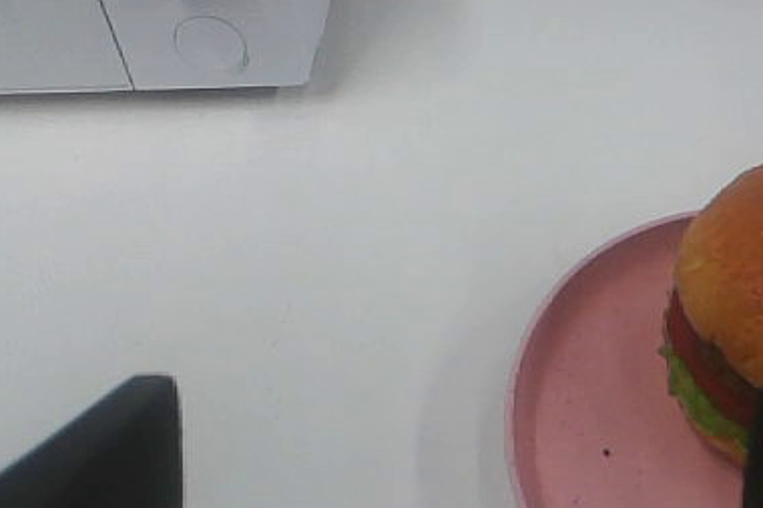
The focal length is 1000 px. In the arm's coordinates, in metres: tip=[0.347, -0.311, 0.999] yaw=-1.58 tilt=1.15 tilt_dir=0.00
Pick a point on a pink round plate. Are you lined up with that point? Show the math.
Pink round plate: at (613, 490)
Spot straight below the gripper: below the image
Gap right in the image ≈ 0.050 m
Gap up in the image ≈ 0.119 m
Image right, in the arm's axes = (cos(yaw), sin(yaw)) = (cos(-1.58), sin(-1.58)) = (-0.009, -1.000)
Image up, in the arm's axes = (-sin(yaw), cos(yaw)) = (1.000, -0.009)
Move = gap right × image right + gap up × image up = 0.050 × (-0.009, -1.000) + 0.119 × (1.000, -0.009) = (0.119, -0.051) m
Target = tip + move = (0.347, -0.311) + (0.119, -0.051) = (0.466, -0.362) m
Distance to move = √(0.119² + (-0.051)²) = 0.129 m
Lined up (within 0.02 m)? 0.129 ≥ 0.02, so no
